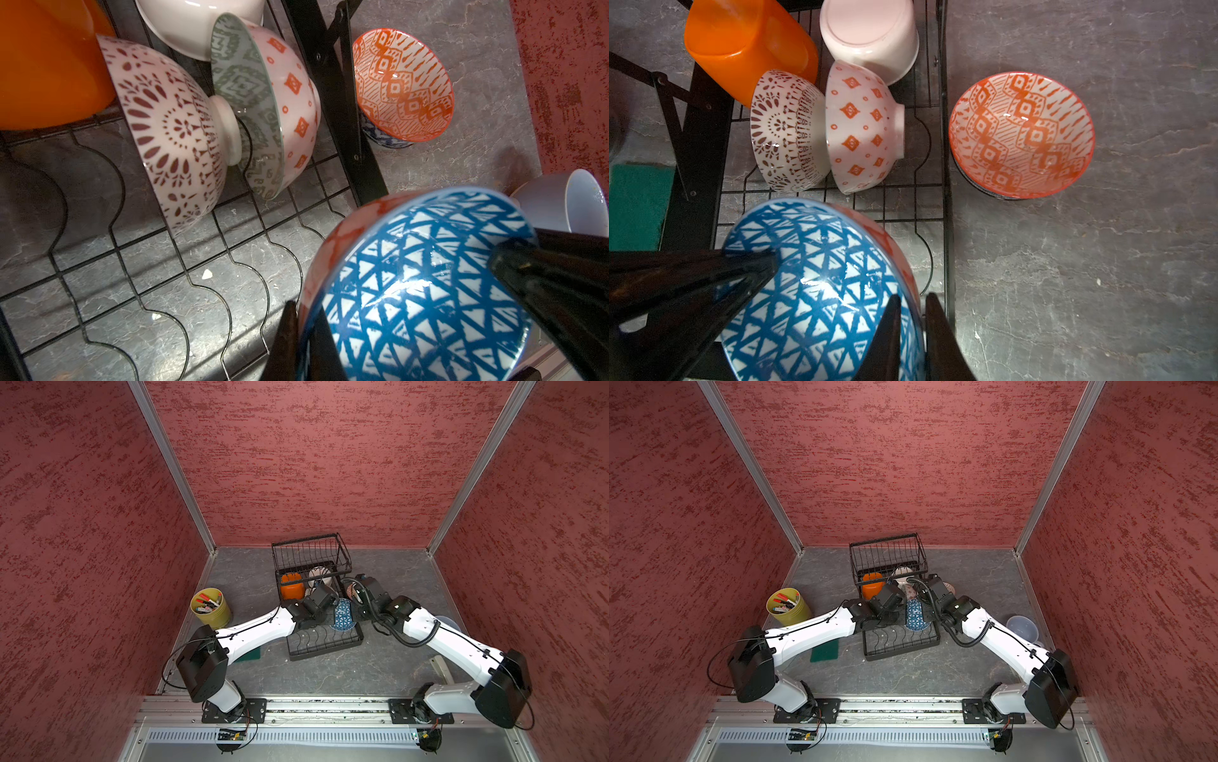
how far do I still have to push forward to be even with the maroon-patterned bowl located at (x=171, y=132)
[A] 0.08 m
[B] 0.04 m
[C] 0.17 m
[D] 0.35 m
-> B
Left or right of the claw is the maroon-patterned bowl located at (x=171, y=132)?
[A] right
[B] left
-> B
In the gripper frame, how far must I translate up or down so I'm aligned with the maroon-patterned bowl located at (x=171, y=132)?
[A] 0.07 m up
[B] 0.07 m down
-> A
